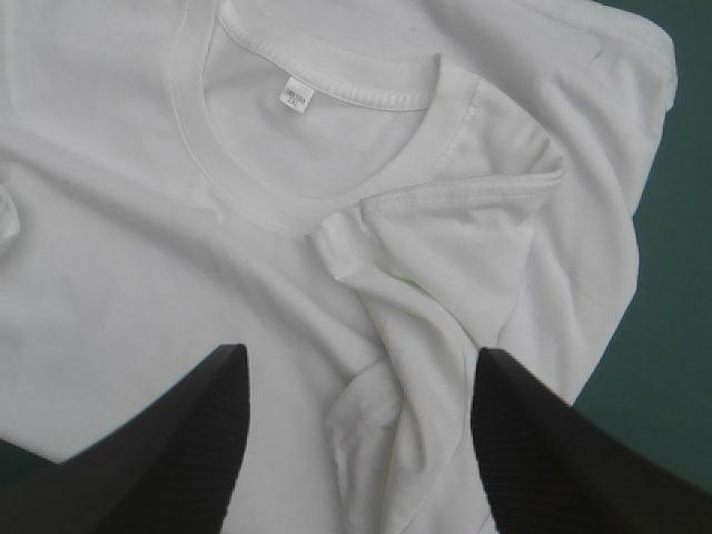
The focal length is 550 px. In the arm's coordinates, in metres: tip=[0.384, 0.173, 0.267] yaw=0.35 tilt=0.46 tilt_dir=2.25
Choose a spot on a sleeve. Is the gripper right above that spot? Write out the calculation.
Sleeve: at (445, 200)
Spot straight below the gripper: (404, 326)
Offset right in the image: about 0.020 m
Offset up in the image: about 0.064 m
Image right, in the arm's axes = (cos(yaw), sin(yaw)) = (cos(0.35), sin(0.35)) = (0.939, 0.343)
Image up, in the arm's axes = (-sin(yaw), cos(yaw)) = (-0.343, 0.939)
Move = offset right * image right + offset up * image up = 0.020 * (0.939, 0.343) + 0.064 * (-0.343, 0.939) = (-0.003, 0.067) m
Target = tip + move = (0.384, 0.173) + (-0.003, 0.067) = (0.381, 0.240) m
Distance to move = sqrt((-0.003)^2 + 0.067^2) = 0.067 m
Lined up (within 0.02 m)? 0.067 >= 0.02, so no
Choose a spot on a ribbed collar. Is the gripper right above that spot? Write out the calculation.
Ribbed collar: at (367, 100)
Spot straight below the gripper: (404, 326)
Offset right in the image: about -0.024 m
Offset up in the image: about 0.125 m
Image right, in the arm's axes = (cos(yaw), sin(yaw)) = (cos(0.35), sin(0.35)) = (0.939, 0.343)
Image up, in the arm's axes = (-sin(yaw), cos(yaw)) = (-0.343, 0.939)
Move = offset right * image right + offset up * image up = -0.024 * (0.939, 0.343) + 0.125 * (-0.343, 0.939) = (-0.065, 0.109) m
Target = tip + move = (0.384, 0.173) + (-0.065, 0.109) = (0.319, 0.282) m
Distance to move = sqrt((-0.065)^2 + 0.109^2) = 0.127 m
Lined up (within 0.02 m)? 0.127 >= 0.02, so no
